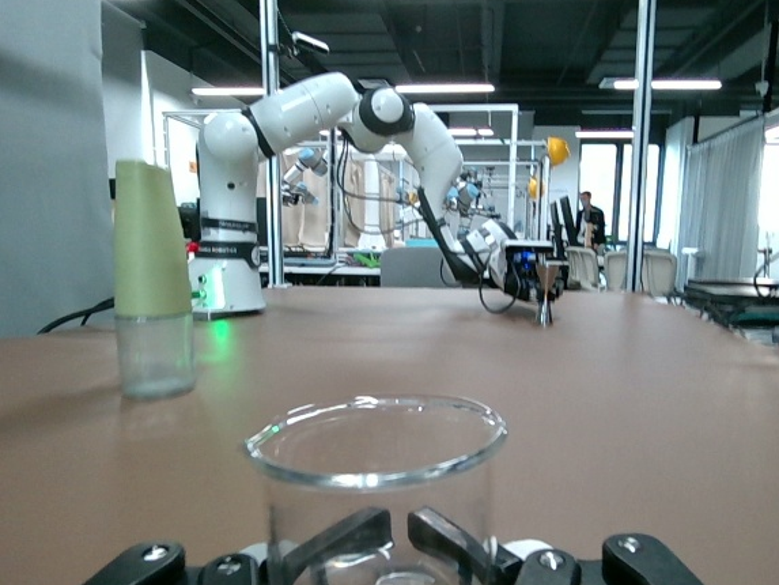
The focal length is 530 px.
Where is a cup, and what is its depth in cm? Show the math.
Location: (382, 547)
Opposite edges: (269, 519), (488, 519)
Size in pixels = 488 - 269 = 219 px
Real size ≈ 4.5 cm
Depth = focal length × real size / size in pixels = 530 × 4.5 / 219 = 10.9 cm
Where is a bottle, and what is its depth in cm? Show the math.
Location: (152, 286)
Opposite edges: (146, 164), (157, 397)
Size in pixels = √((157 - 146)² + (397 - 164)²) = 233 px
Real size ≈ 23.1 cm
Depth = focal length × real size / size in pixels = 530 × 23.1 / 233 = 52.5 cm
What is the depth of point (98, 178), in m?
1.776
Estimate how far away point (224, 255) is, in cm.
104.7
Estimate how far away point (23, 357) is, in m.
0.703
